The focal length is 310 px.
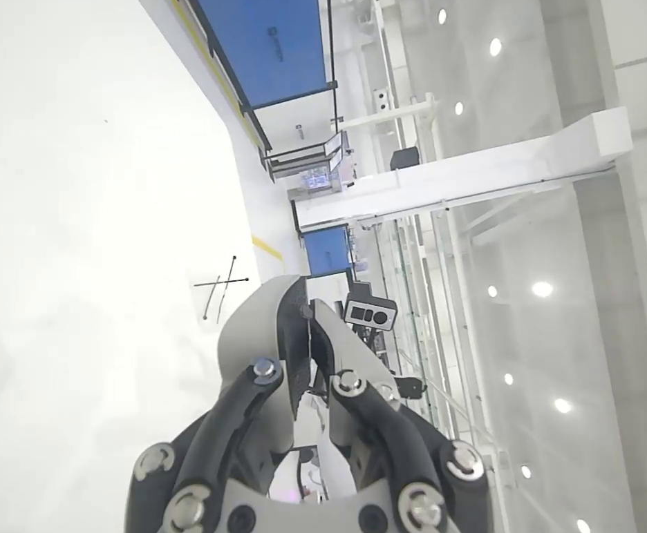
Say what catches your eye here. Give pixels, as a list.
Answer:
- plastic zip tie (307,311)

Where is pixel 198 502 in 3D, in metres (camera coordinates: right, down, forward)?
(-0.024, 0.044, 0.053)

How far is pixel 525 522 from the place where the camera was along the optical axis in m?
3.849

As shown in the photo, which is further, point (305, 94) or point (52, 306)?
point (305, 94)

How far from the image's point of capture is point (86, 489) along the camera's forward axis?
0.633 ft

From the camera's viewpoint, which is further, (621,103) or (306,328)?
(621,103)

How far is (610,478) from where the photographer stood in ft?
9.483

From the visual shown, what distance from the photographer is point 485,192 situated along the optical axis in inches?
119.24

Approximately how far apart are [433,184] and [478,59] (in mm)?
1593

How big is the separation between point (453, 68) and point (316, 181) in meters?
2.229

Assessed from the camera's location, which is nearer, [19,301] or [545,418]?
[19,301]

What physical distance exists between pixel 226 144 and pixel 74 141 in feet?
1.298

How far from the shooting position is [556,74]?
3.066 meters

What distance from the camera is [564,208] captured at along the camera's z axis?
3090mm

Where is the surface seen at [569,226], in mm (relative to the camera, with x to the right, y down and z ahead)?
(2251, -352, 3060)

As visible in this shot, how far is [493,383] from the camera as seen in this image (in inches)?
163.07

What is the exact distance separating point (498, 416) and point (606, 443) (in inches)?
51.15

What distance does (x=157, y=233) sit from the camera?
1.110 feet
